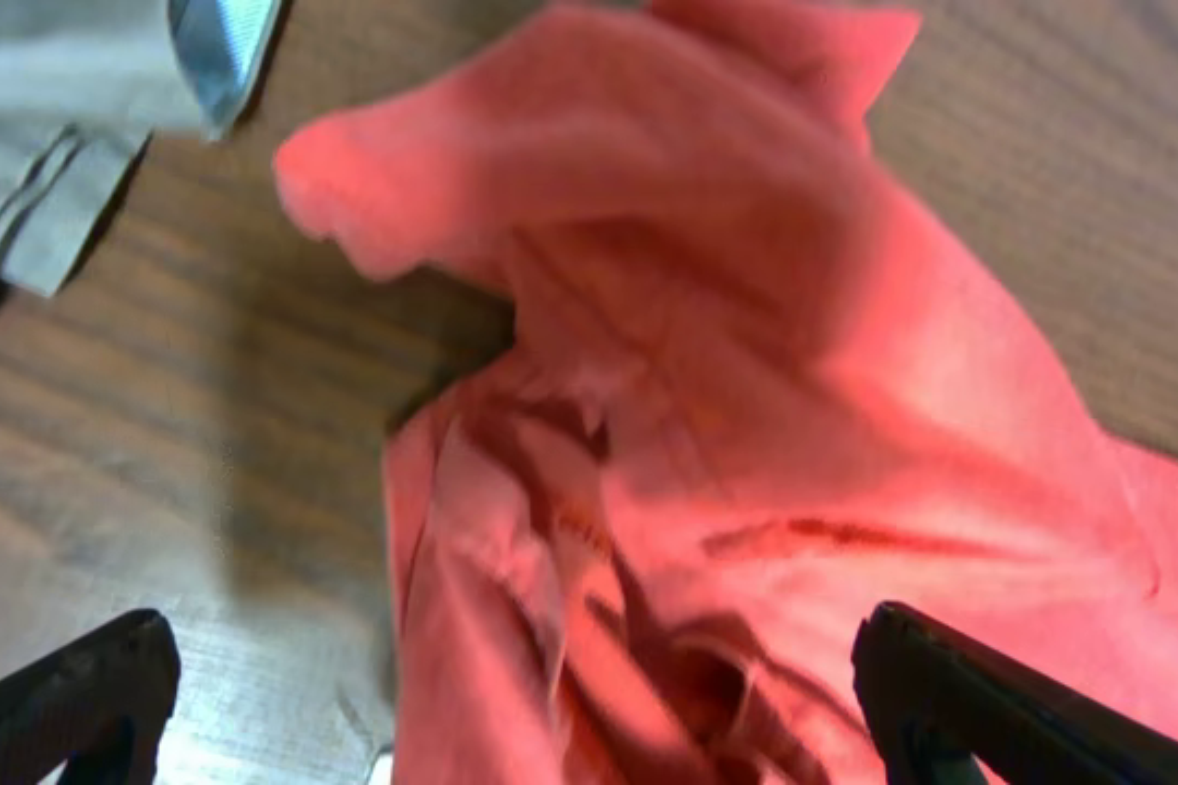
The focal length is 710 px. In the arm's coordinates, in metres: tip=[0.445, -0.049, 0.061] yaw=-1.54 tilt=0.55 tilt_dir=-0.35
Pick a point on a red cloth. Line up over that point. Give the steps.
Red cloth: at (777, 439)
Spot straight below the gripper: (457, 573)
Offset right in the picture ≈ 0.069 m
Offset up in the picture ≈ 0.028 m
Picture right, in the arm's axes = (cos(yaw), sin(yaw)) = (cos(-1.54), sin(-1.54)) = (0.031, -1.000)
Picture up, in the arm's axes = (-sin(yaw), cos(yaw)) = (1.000, 0.031)
Move = offset right × picture right + offset up × picture up = 0.069 × (0.031, -1.000) + 0.028 × (1.000, 0.031) = (0.030, -0.068) m
New position = tip + move = (0.445, -0.049) + (0.030, -0.068) = (0.475, -0.117) m
Distance to move = √(0.030² + (-0.068)²) = 0.074 m
Lined up before moving (within 0.02 m)? 0.074 ≥ 0.02, so no
